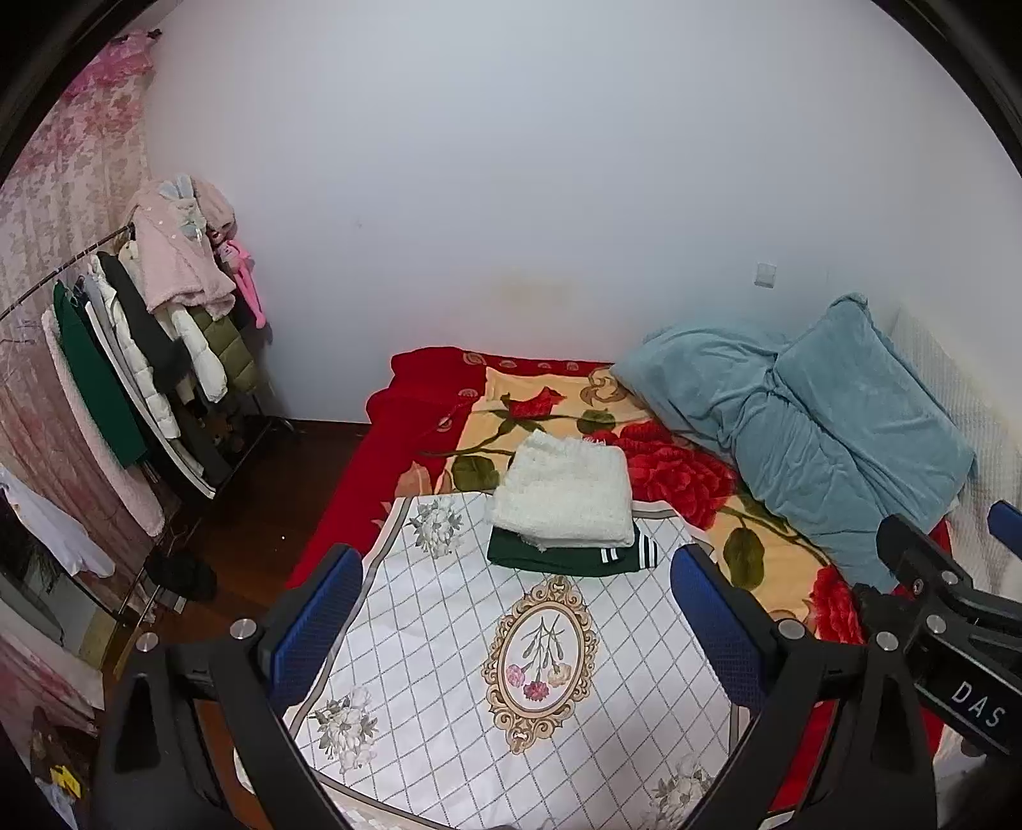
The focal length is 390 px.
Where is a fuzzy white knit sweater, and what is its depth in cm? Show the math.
Position in the image: (566, 491)
Edge pixels: (496, 489), (630, 489)
Size in pixels = 630 - 496 = 134 px
Real size ~ 30.0 cm
Depth = focal length * real size / size in pixels = 390 * 30.0 / 134 = 87.3 cm
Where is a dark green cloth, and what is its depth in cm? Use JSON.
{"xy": [509, 551], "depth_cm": 77.9}
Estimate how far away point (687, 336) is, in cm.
102.6
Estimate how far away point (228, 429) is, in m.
1.618
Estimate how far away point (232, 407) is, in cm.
162.0
